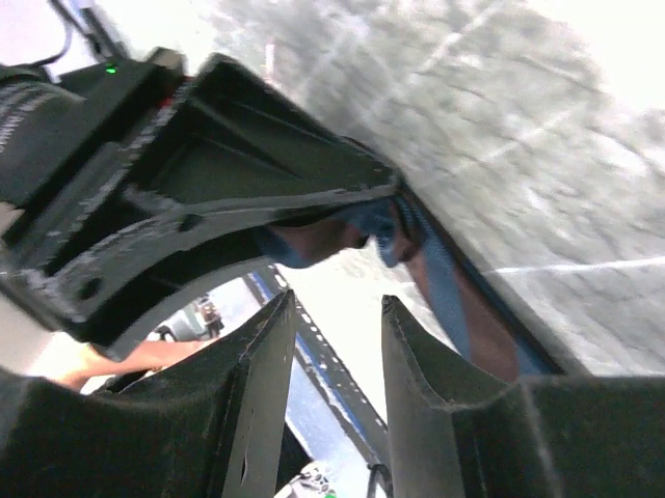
Pixel (596, 53) is at a depth of 96mm.
Between pixel (555, 468) and pixel (240, 133), the one more in the foreground is pixel (555, 468).
Pixel (585, 256) is more remote from the camera than pixel (248, 393) by 41mm.
The camera is separated from pixel (613, 193) by 108mm.
Measured from the camera, pixel (351, 134) is 196mm away.
